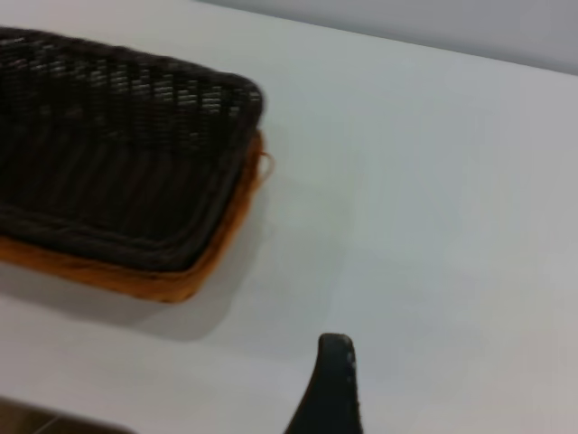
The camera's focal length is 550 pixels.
distance from the nested black basket @ (118, 154) to pixel (412, 40) is roughly 0.447 metres
distance from pixel (149, 136) to pixel (558, 217) is roughly 0.447 metres
distance from pixel (279, 92) to pixel (386, 352) is roughly 0.355 metres
distance from pixel (403, 325) to pixel (93, 120) is roughly 0.379 metres
Relative to the nested black basket @ (118, 154), pixel (279, 92) is further back by 0.102 metres.
